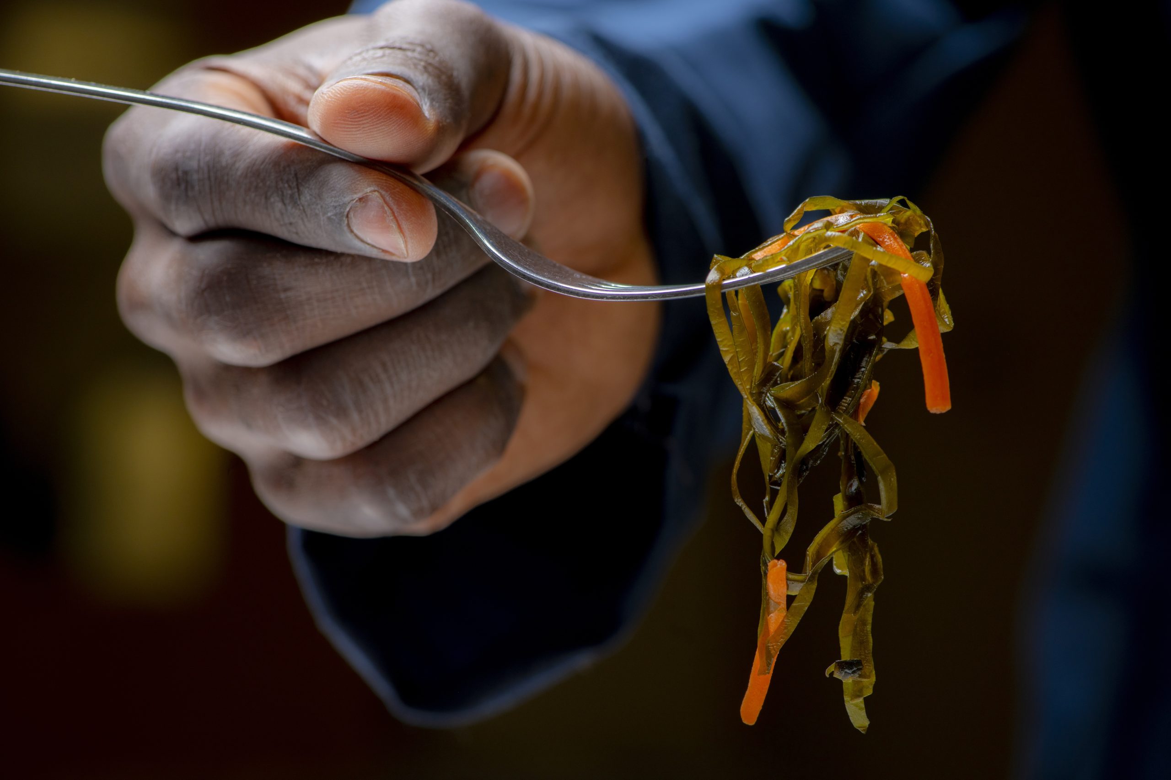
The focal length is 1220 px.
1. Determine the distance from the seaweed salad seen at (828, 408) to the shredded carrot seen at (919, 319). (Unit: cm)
3.1cm.
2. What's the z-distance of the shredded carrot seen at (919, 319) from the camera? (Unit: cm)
23.5cm.
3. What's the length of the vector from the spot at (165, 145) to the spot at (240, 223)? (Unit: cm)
2.7cm.
